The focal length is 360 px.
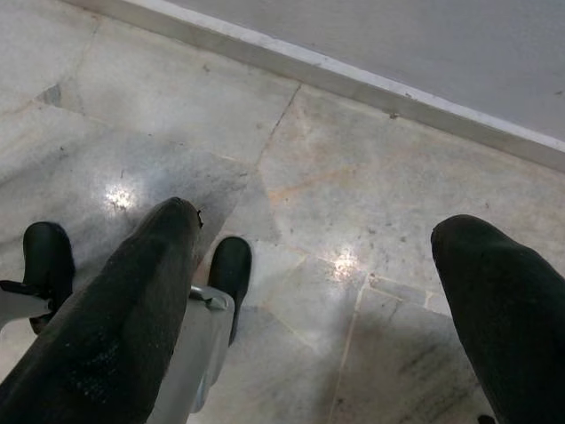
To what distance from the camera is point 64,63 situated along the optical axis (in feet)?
2.02

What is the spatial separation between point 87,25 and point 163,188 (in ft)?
1.02

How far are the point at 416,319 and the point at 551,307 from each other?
0.65 meters

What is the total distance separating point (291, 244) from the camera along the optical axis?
0.64 meters

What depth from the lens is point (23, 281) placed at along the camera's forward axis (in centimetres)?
57.5

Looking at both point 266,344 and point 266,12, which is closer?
point 266,12

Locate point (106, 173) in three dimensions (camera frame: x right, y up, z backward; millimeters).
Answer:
(-308, 66, -622)

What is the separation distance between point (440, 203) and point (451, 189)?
0.108 ft

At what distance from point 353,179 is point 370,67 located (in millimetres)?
192

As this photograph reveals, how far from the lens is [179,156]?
2.059 feet

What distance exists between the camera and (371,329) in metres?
0.65

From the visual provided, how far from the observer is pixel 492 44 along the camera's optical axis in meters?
0.40

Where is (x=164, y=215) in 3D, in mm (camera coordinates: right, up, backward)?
(-29, -1, -87)

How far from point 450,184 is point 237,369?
1.666 feet

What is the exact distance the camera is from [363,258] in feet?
2.12

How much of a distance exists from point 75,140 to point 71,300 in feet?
2.17

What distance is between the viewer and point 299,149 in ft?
2.09

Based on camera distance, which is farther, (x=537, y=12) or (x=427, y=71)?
(x=427, y=71)

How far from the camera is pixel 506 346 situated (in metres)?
0.07

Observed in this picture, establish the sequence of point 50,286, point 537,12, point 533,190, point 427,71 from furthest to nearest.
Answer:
point 533,190 > point 50,286 > point 427,71 > point 537,12

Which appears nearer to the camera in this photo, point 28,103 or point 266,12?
point 266,12

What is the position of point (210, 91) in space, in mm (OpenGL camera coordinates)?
(-128, 212, -627)

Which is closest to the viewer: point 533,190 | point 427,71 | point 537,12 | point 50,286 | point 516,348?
point 516,348
